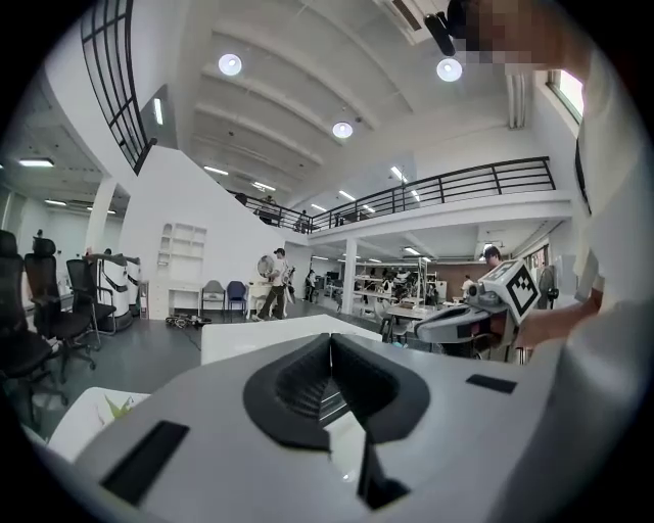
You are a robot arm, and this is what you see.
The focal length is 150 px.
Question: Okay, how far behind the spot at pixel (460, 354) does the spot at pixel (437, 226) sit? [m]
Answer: 2.61

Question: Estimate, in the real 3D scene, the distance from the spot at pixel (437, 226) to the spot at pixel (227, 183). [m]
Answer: 9.37

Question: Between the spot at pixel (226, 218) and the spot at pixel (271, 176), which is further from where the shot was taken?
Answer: spot at pixel (271, 176)

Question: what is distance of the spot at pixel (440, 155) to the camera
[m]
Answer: 3.01

